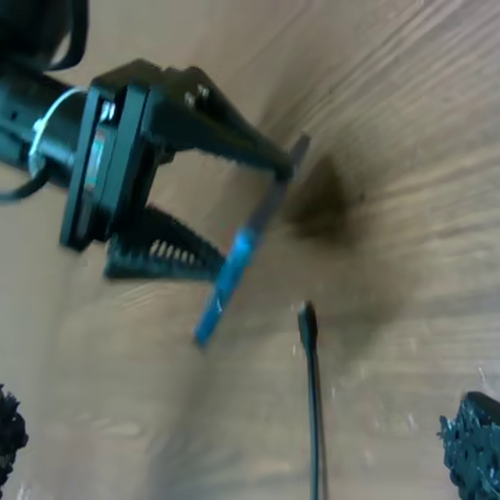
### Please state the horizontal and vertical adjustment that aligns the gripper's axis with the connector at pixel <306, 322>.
0.043m to the right, then 0.097m down.

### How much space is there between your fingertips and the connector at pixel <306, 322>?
0.208m.

